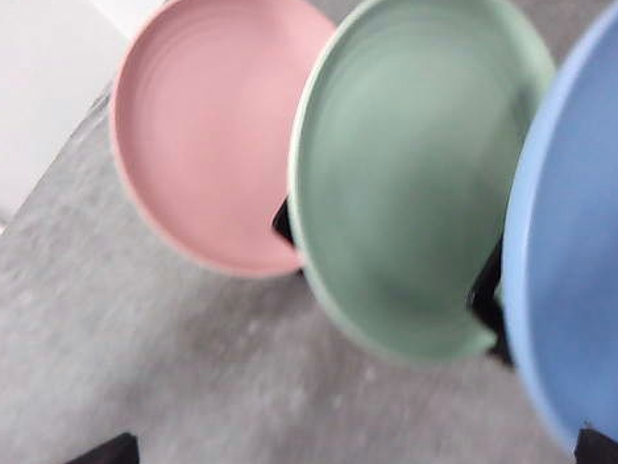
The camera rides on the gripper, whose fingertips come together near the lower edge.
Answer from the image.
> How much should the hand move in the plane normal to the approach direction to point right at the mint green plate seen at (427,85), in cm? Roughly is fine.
right 4 centimeters / up 7 centimeters
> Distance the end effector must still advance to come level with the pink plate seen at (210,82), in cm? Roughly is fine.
about 36 centimeters
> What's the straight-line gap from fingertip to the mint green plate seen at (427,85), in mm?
about 255 millimeters
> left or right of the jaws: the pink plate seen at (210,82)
left
